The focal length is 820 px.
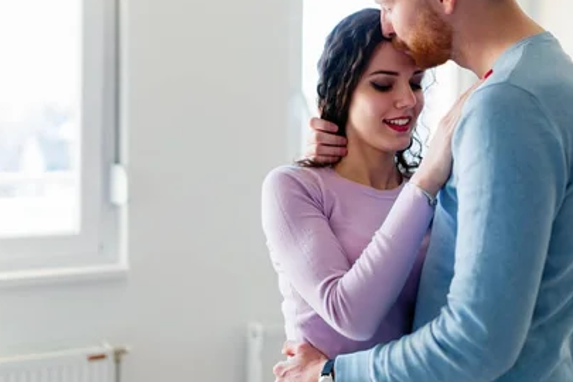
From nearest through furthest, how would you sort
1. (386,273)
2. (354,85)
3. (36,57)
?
(386,273)
(354,85)
(36,57)

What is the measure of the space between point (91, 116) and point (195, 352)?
0.85m

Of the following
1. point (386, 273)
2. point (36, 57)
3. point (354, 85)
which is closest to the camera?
point (386, 273)

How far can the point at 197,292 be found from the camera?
107 inches

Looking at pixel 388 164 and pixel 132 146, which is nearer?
pixel 388 164

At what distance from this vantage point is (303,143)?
3.03 meters

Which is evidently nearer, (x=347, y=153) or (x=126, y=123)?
(x=347, y=153)

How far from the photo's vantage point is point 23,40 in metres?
2.43

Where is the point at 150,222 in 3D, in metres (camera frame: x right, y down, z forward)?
(-0.43, 0.10, 2.61)

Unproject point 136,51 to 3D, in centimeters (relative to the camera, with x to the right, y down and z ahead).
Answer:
(-47, -44, 254)

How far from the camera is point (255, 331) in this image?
108 inches

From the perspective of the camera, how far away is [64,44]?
2503mm

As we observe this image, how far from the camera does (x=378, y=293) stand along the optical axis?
118 cm

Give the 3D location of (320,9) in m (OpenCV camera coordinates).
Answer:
(0.13, -0.68, 3.06)

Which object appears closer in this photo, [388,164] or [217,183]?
[388,164]

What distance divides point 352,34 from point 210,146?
1357 millimetres

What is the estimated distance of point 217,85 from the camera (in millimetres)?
2688

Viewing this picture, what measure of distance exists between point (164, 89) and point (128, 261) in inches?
21.9

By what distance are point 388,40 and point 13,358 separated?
1520 millimetres

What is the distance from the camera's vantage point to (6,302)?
7.83 ft

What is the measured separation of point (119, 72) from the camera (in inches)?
102

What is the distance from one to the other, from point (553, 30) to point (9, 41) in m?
2.10

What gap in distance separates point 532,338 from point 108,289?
5.60 ft
